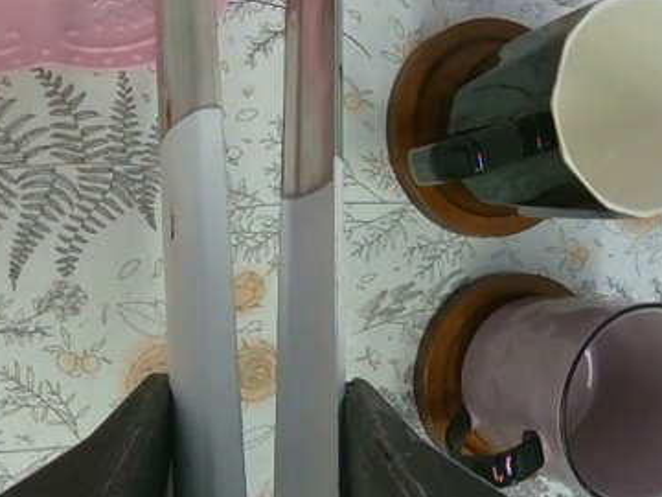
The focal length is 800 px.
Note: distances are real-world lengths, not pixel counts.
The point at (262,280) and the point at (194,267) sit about 24.5 cm from each other.
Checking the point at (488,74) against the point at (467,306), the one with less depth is the point at (488,74).
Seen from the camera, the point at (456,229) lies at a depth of 41.0 cm.
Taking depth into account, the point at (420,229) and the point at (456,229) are 1.9 cm apart.
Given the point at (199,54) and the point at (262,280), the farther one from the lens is the point at (262,280).
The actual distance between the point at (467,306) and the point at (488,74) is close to 12.1 cm.
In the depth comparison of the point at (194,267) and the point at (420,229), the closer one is the point at (194,267).
